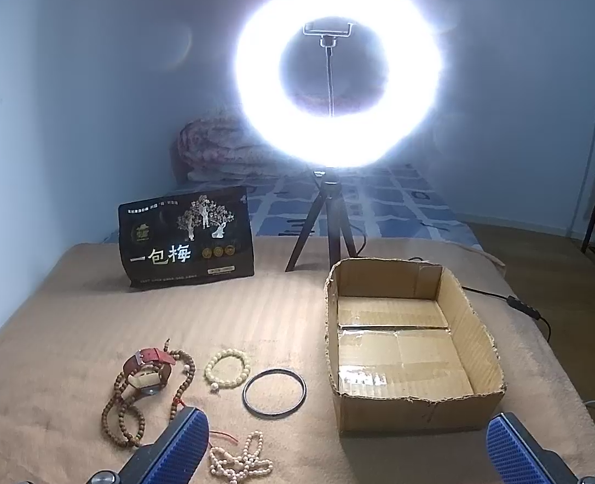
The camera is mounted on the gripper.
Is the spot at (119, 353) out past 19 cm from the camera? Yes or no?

yes

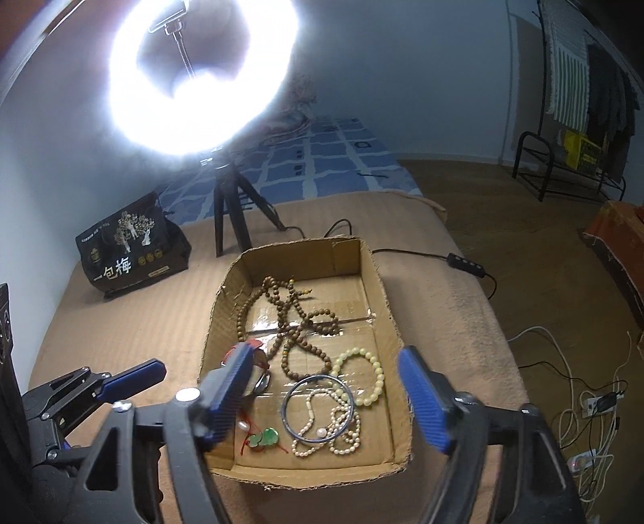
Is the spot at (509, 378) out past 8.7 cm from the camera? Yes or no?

yes

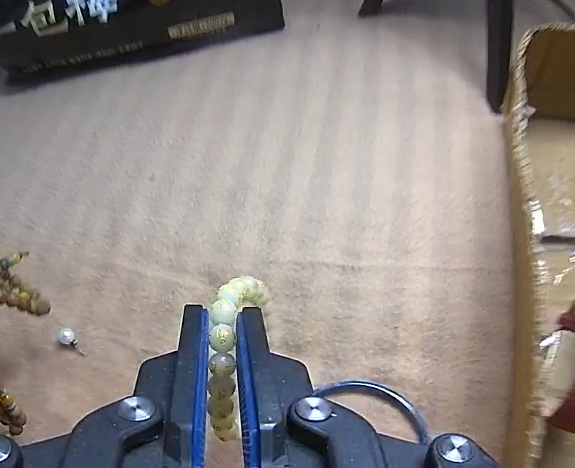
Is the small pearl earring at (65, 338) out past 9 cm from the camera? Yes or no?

yes

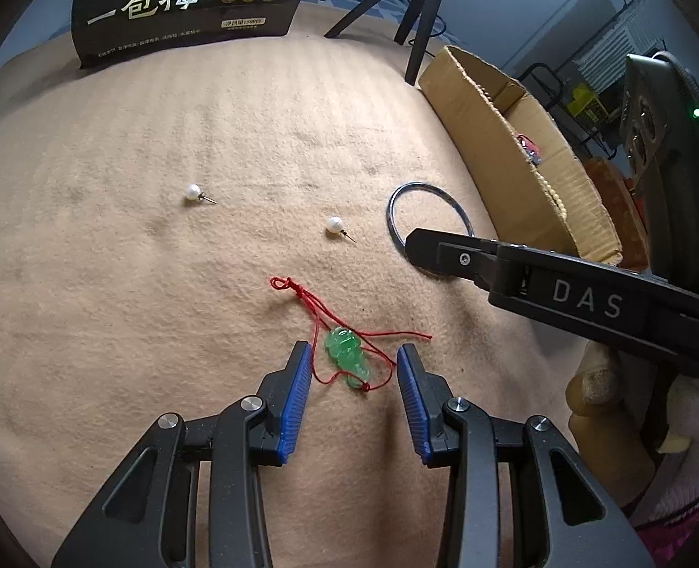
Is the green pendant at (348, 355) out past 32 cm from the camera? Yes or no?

no

